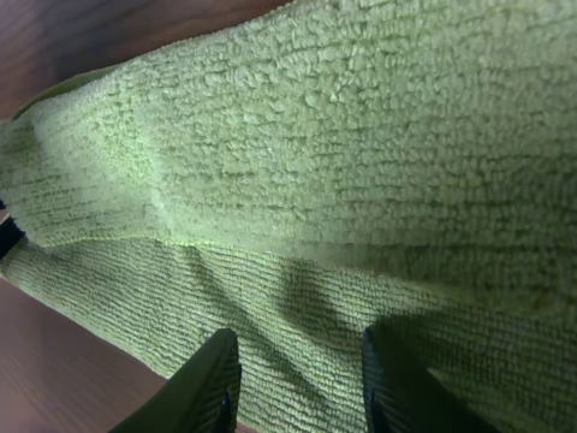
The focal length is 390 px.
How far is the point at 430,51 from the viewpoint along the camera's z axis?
0.07m

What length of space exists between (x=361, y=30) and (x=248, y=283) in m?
0.07

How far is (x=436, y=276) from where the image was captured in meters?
0.07

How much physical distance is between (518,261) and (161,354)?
11.4 centimetres

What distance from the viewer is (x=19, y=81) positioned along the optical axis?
270 mm

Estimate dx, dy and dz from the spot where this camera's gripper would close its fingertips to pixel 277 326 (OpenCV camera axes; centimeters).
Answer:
(-0.4, -0.4, 1.3)

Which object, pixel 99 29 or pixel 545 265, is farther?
pixel 99 29

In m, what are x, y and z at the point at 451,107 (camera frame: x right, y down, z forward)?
(0.028, -0.019, 0.066)

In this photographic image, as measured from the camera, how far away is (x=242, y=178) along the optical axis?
9.6 cm

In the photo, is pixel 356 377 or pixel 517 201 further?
pixel 356 377

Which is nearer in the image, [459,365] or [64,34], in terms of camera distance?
[459,365]

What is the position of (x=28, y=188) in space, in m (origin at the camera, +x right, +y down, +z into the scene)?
(-0.114, -0.012, 0.171)

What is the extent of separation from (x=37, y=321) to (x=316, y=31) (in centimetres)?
28.4

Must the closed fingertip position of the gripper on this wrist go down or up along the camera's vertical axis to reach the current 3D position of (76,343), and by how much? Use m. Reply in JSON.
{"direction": "down", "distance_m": 0.039}

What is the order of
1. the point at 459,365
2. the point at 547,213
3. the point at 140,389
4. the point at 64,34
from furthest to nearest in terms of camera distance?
the point at 64,34 > the point at 140,389 > the point at 459,365 > the point at 547,213

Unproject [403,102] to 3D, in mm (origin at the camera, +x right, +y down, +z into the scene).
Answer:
(21, -21, 70)

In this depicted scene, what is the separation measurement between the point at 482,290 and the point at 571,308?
1.3 centimetres

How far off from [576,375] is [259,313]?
0.242 ft

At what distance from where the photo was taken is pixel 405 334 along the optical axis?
0.287 feet

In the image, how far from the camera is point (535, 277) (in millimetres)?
62

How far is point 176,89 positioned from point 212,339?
0.208ft

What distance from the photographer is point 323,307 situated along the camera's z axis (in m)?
0.10

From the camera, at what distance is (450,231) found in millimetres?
69

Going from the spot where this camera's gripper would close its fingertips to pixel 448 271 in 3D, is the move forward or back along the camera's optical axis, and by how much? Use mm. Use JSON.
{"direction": "back", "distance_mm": 25}

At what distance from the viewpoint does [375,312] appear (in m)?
0.09

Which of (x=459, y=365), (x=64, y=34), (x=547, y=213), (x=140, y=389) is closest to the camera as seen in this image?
(x=547, y=213)

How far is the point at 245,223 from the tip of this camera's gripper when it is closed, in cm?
3.5
